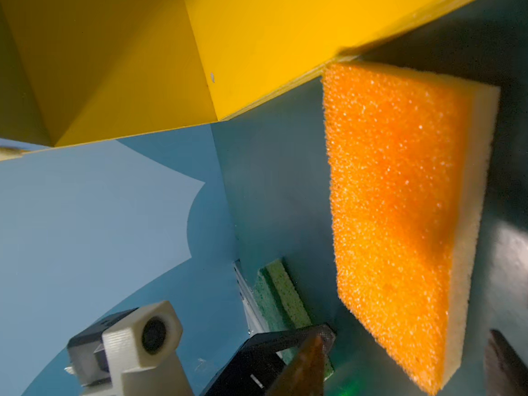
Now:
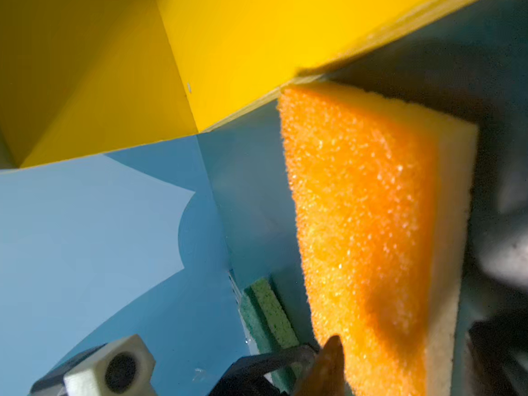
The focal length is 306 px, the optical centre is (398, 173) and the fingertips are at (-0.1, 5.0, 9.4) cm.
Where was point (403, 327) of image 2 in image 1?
[431, 259]
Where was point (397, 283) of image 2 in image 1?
[430, 218]
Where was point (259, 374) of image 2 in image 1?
[272, 351]
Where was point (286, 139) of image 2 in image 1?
[327, 109]
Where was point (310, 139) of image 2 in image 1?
[353, 106]
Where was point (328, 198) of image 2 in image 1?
[366, 156]
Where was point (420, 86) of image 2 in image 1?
[447, 61]
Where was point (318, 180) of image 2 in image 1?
[358, 142]
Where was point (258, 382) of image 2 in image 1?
[272, 358]
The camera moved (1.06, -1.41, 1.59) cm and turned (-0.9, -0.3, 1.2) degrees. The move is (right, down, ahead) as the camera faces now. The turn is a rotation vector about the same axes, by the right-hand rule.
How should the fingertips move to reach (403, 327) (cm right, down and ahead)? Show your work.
In image 1: (431, 259)
Lens distortion: small
Corrected for the turn = (431, 259) rotated by (0.9, 0.3, -1.2) degrees = (434, 253)
Disparity in y = 253 − 327 = -74 px
Pixels from centre = 253 − 173 = 80 px
Depth = (focal length × move down − pixels from centre × move ahead) ÷ disparity = (306 × (-1.41) − 80 × 1.59) ÷ (-74) = (-431.46 − 127.2) ÷ (-74) = -558.66 ÷ (-74) = 7.5 cm
Right of the camera ≈ 0.1 cm
Down from the camera ≈ 3.6 cm
From the fingertips = (right, down, depth) − fingertips = (0.1, 3.6, 7.5) − (-0.1, 5.0, 9.4) = (0.2, -1.4, -1.9) cm
If I closed now, would that point be between the fingertips? no
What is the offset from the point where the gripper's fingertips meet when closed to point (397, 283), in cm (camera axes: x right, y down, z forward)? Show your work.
In image 1: (430, 218)
Lens distortion: small
Corrected for the turn = (430, 218) rotated by (0.9, 0.3, -1.2) degrees = (432, 212)
Disparity in y = 212 − 283 = -71 px
Pixels from centre = 212 − 173 = 39 px
Depth = (focal length × move down − pixels from centre × move ahead) ÷ disparity = (306 × (-1.41) − 39 × 1.59) ÷ (-71) = (-431.46 − 62.01) ÷ (-71) = -493.47 ÷ (-71) = 7.0 cm
Right of the camera ≈ 0.0 cm
Down from the camera ≈ 2.3 cm
From the fingertips = (right, down, depth) − fingertips = (0.0, 2.3, 7.0) − (-0.1, 5.0, 9.4) = (0.1, -2.7, -2.4) cm
If I closed now, would that point be between the fingertips? no
